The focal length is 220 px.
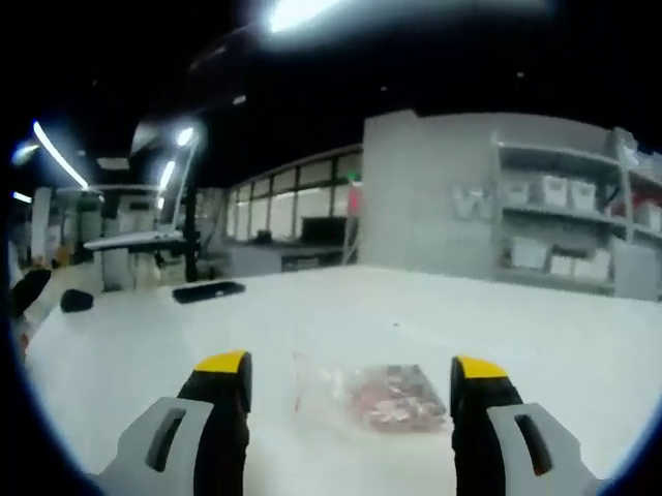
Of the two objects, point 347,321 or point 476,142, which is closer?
point 347,321

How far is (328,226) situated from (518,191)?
2.829 m

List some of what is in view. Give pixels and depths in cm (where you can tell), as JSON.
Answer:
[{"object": "big white table", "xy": [155, 341]}, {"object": "resealable bag", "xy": [367, 393], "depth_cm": 17.0}]

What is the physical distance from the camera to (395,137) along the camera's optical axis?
2.476 m

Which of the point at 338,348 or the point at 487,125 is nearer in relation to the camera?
the point at 338,348

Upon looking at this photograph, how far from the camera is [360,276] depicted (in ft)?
2.511

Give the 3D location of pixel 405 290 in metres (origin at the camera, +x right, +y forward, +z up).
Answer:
(0.166, 0.583, -0.091)

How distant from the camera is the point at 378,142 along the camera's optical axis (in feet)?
8.548

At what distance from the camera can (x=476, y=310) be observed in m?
0.404

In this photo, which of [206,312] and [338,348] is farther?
[206,312]

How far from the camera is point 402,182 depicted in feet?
8.138

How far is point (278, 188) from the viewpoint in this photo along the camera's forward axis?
14.704 ft

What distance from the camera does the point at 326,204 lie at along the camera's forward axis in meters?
3.950

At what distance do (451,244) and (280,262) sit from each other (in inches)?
73.35

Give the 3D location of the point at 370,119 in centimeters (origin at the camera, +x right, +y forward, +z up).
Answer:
(35.7, 263.6, 194.2)

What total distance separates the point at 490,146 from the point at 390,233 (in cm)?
169.0

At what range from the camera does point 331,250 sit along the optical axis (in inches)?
108.16

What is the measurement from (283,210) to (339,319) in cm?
440.1
